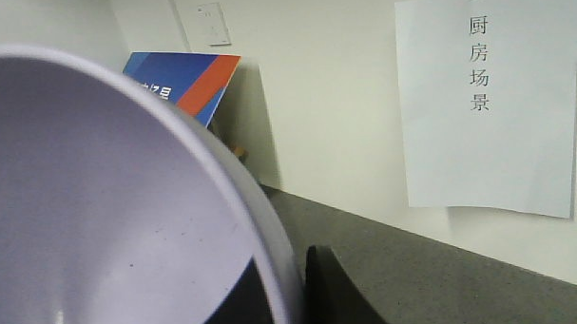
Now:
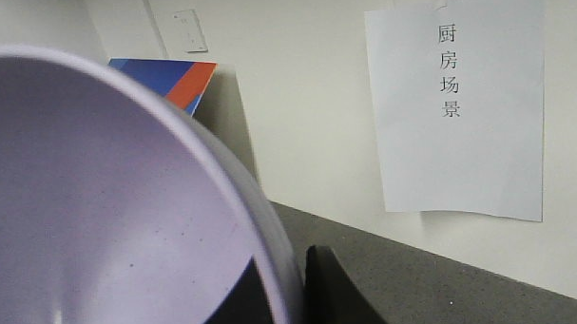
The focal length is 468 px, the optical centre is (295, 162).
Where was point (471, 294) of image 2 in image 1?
[497, 287]
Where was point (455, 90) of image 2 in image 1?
[485, 83]
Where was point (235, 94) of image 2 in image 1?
[257, 87]
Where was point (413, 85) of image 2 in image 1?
[442, 77]
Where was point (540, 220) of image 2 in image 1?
[569, 217]
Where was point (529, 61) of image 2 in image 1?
[564, 53]
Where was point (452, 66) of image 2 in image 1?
[483, 58]
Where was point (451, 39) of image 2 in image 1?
[482, 31]
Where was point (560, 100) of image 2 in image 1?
out of view
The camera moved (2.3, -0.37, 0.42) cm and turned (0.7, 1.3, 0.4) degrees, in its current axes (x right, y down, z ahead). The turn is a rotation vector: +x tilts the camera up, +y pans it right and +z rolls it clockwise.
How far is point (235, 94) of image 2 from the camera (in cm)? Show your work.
Same point in image 1: (257, 87)
Lens distortion: small
Without the rotation = (257, 87) rotated by (-0.7, -1.3, -0.4) degrees = (246, 93)
Parallax in x = 246 - 235 = 11 px
Pixels from centre = 246 - 295 = -49 px
Depth = (focal length × move right - pixels from centre × move ahead) / parallax = (468 × 2.3 - (-49) × 0.42) / 11 = (1076.4 - (-20.58)) / 11 = 1096.98 / 11 = 99.7 cm
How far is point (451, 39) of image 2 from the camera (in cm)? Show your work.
Same point in image 1: (482, 31)
Lens distortion: small
Without the rotation = (482, 31) rotated by (-0.7, -1.3, -0.4) degrees = (468, 37)
Parallax in x = 468 - 451 = 17 px
Pixels from centre = 468 - 295 = 173 px
Depth = (focal length × move right - pixels from centre × move ahead) / parallax = (468 × 2.3 - 173 × 0.42) / 17 = (1076.4 - 72.66) / 17 = 1003.74 / 17 = 59.0 cm
